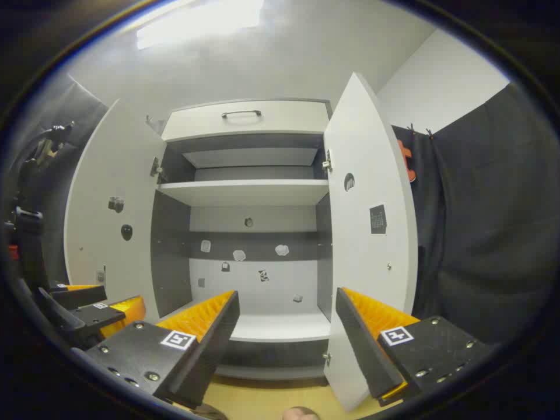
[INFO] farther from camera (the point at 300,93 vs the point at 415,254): The point at 300,93
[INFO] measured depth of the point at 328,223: 51.0cm
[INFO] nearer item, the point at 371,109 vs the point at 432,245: The point at 371,109
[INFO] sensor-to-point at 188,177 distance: 65.4cm
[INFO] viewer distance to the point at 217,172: 72.8cm
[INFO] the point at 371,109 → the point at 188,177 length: 65.5cm
